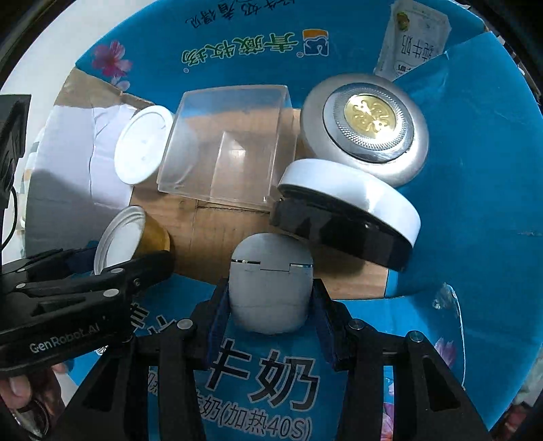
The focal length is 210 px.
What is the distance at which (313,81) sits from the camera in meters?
0.122

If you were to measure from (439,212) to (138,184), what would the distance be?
0.208m

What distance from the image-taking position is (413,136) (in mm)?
77

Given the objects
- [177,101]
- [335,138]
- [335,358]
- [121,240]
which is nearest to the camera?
[335,358]

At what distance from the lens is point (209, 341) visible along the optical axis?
0.231 feet

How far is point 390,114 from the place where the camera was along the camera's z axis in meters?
0.078

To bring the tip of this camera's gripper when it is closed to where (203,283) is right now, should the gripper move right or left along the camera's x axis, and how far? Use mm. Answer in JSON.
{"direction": "left", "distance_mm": 52}

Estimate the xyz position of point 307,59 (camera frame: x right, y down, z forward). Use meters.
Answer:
(0.026, -0.115, 0.105)

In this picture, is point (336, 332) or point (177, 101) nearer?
point (336, 332)

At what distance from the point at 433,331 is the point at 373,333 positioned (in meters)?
0.062

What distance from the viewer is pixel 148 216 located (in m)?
0.137

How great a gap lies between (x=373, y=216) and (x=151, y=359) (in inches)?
3.97

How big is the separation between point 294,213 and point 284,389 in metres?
0.092

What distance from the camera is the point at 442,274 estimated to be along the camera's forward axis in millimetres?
90

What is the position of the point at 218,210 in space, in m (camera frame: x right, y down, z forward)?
(-0.041, -0.015, 0.163)

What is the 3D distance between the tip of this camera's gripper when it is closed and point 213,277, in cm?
5.5

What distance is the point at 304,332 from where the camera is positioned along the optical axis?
0.116 meters

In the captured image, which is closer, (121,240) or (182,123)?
(182,123)

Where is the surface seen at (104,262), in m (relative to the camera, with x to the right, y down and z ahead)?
(-0.135, 0.027, 0.130)

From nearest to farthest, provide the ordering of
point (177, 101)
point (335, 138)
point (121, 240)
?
1. point (335, 138)
2. point (121, 240)
3. point (177, 101)

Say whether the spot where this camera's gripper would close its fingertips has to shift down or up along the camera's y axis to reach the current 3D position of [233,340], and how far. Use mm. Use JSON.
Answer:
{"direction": "down", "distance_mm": 32}

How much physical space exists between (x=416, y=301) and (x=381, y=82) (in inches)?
5.20

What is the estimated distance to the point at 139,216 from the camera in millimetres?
135

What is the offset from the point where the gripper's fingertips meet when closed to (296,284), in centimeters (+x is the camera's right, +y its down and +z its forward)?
(1.3, -0.9, -2.7)

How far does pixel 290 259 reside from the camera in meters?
0.106

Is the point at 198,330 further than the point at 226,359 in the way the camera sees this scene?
No

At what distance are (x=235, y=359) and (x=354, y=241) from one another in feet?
0.304
